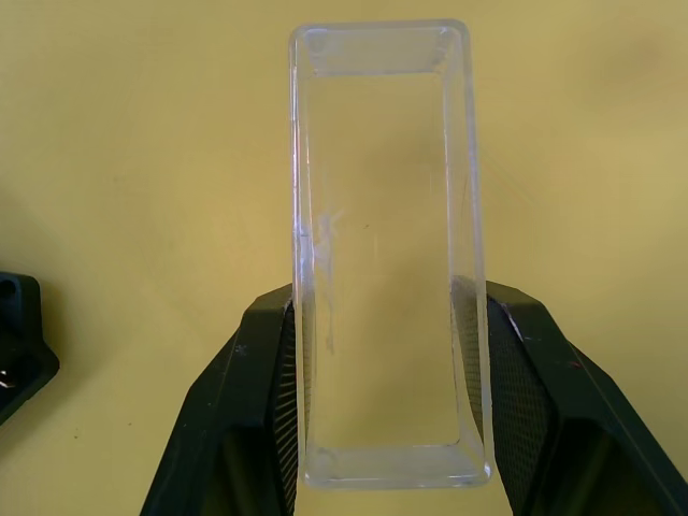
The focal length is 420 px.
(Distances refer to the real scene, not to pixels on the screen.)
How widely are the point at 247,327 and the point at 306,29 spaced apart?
0.212ft

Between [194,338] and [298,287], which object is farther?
[194,338]

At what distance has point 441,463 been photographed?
85mm

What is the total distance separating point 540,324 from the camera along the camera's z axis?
7.1 cm

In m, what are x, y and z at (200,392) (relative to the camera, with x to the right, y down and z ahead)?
(-0.022, 0.021, 0.063)

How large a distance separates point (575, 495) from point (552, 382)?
17mm

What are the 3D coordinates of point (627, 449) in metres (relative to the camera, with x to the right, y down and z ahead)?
(0.039, 0.026, 0.056)

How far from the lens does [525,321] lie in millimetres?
71

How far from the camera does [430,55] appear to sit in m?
0.087

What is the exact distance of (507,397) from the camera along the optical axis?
0.071 meters

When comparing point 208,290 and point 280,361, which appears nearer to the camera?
point 280,361

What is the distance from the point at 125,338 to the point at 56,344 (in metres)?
0.020

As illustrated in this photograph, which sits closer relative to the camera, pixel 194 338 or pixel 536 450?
pixel 536 450

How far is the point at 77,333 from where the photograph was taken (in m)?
0.125

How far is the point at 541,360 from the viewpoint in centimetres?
6.5

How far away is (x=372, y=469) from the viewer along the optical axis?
86mm

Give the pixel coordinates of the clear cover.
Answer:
(386, 258)
